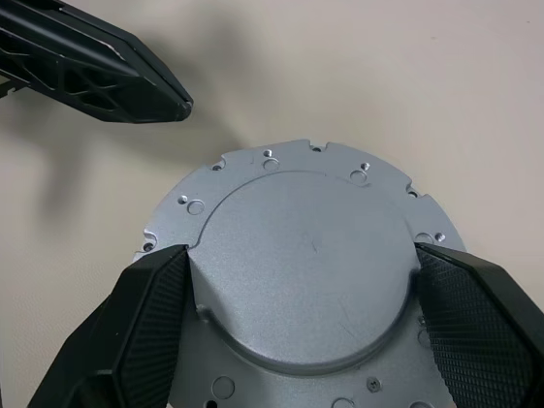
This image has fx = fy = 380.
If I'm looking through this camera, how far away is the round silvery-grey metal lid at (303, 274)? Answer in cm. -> 9.2
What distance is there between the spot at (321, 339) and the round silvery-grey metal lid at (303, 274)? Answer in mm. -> 16
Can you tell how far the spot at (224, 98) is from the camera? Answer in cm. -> 18.6
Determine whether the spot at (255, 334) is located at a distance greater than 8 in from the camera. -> no
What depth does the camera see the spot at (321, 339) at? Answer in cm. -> 8.4
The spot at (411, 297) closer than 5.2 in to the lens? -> yes
